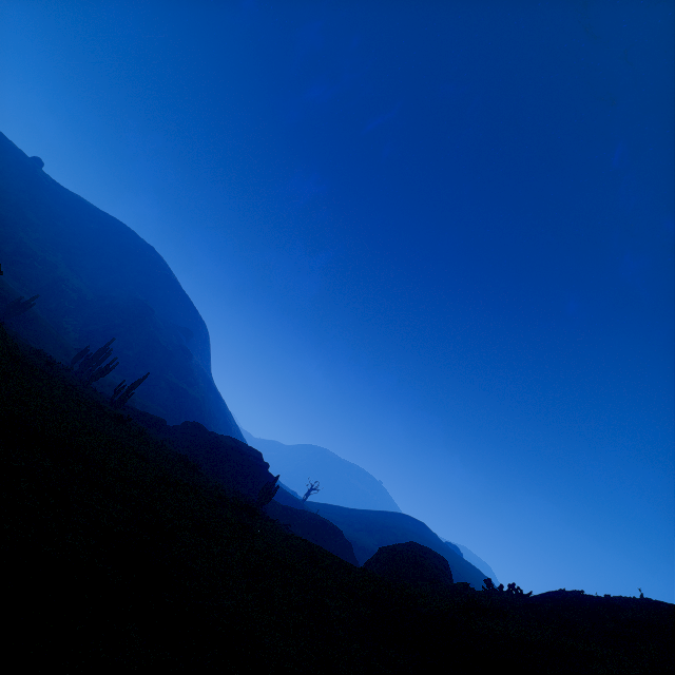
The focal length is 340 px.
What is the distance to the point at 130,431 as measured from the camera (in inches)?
591

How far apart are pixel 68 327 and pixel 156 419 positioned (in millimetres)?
40235

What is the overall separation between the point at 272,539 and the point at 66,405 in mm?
7285

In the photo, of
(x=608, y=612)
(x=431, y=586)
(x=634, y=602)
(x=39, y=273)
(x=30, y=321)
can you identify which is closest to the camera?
(x=608, y=612)

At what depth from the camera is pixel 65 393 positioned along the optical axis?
12.3m

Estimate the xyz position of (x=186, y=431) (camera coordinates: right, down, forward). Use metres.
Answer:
(-17.91, 11.17, 39.94)

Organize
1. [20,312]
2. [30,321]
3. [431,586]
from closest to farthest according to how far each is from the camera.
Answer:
[431,586] < [20,312] < [30,321]

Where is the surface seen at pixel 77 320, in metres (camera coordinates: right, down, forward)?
(-51.27, -3.43, 66.56)

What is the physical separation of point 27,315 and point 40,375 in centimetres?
4565

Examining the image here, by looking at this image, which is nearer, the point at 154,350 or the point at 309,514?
the point at 309,514

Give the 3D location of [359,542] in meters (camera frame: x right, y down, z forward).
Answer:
(4.28, 40.61, 66.81)

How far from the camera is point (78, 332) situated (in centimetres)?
6359

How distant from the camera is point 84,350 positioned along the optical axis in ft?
126

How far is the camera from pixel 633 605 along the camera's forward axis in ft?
30.1

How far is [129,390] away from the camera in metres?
28.8

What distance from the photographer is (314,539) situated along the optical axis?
4169 cm

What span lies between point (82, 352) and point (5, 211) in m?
59.8

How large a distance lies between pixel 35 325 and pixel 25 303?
9.37m

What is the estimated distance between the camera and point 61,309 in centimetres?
6406

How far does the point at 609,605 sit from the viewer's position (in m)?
9.38

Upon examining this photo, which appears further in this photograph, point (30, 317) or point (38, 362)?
point (30, 317)

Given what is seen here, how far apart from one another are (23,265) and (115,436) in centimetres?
7514
